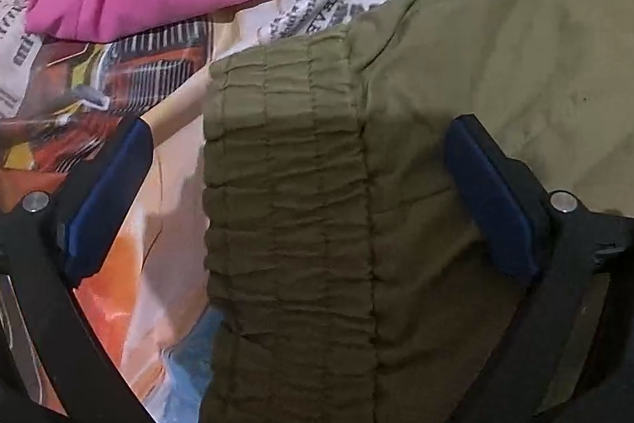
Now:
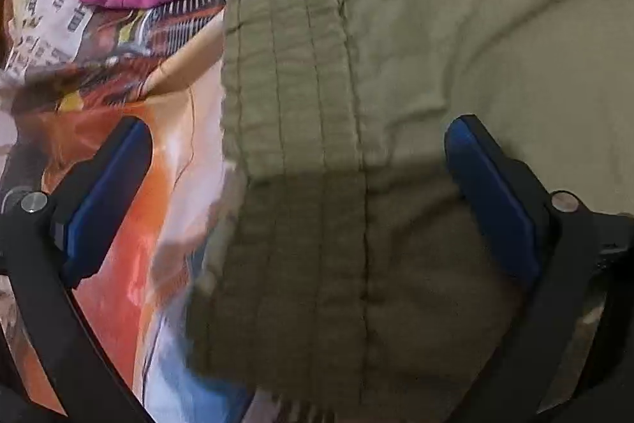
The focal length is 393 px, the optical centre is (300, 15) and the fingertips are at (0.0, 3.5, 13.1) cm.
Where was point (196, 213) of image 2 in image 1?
[168, 302]
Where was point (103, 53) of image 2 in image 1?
[53, 100]
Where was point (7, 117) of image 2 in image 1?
out of view
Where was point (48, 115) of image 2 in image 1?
out of view
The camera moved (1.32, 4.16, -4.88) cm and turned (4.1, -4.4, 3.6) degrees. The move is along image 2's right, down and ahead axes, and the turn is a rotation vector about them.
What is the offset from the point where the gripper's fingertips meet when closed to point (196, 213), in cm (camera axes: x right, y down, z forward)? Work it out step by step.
Same point in image 1: (168, 302)
Lens distortion: too large to triangulate
Depth by eye: about 17.6 cm
Right of the camera: about -5.3 cm
Down from the camera: about 10.1 cm
Offset = (right, down, depth) - fingertips = (-5.3, 10.1, 17.6) - (0.0, 3.5, 13.1) = (-5.3, 6.6, 4.5) cm
Between the fingers? no
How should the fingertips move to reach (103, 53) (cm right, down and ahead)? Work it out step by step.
Same point in image 1: (53, 100)
Lens distortion: too large to triangulate
Depth by eye: about 23.3 cm
Right of the camera: about -12.9 cm
Down from the camera: about 2.5 cm
Offset = (right, down, depth) - fingertips = (-12.9, 2.5, 23.3) - (0.0, 3.5, 13.1) = (-12.9, -1.0, 10.2) cm
Between the fingers? no
